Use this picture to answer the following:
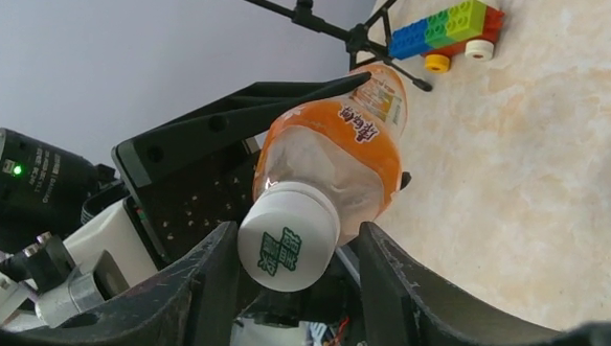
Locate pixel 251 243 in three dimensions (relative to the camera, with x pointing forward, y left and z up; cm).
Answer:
(14.0, 1.7, -2.2)

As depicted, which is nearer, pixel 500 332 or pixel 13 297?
pixel 500 332

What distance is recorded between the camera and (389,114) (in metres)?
0.23

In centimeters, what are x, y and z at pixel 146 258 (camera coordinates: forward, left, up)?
(21.6, 7.5, -4.1)

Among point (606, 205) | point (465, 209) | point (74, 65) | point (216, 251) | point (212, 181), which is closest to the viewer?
point (216, 251)

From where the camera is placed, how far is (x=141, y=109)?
723mm

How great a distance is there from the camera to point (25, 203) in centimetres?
23.5

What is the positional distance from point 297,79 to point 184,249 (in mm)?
603

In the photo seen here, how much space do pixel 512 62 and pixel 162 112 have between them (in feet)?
1.73

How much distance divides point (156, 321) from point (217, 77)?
70.4cm

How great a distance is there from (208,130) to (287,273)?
9.7 centimetres

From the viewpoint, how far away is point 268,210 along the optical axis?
139 millimetres

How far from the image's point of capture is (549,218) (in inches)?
14.31

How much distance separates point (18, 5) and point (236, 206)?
0.57 metres

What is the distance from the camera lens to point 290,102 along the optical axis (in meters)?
0.22

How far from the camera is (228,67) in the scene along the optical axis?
740 millimetres

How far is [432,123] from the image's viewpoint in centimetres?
52.2

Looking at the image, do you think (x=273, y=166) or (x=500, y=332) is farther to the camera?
(x=273, y=166)

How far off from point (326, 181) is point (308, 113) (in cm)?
3.4

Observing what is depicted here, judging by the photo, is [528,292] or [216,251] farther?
[528,292]

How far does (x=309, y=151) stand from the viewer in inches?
6.78

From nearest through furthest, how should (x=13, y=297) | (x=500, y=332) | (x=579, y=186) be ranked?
(x=500, y=332) < (x=13, y=297) < (x=579, y=186)

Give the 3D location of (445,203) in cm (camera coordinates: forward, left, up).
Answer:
(47.5, -14.7, -3.2)
